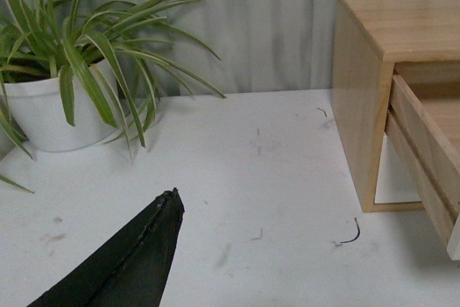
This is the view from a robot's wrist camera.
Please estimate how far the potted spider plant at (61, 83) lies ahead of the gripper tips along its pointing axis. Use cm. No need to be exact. Along the tool axis, the potted spider plant at (61, 83) sits beyond the tool tip by 29 centimetres.
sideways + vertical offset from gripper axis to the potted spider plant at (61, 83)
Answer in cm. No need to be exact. The alignment correction needed for the potted spider plant at (61, 83) in the tool frame is 26 centimetres left and 11 centimetres down.
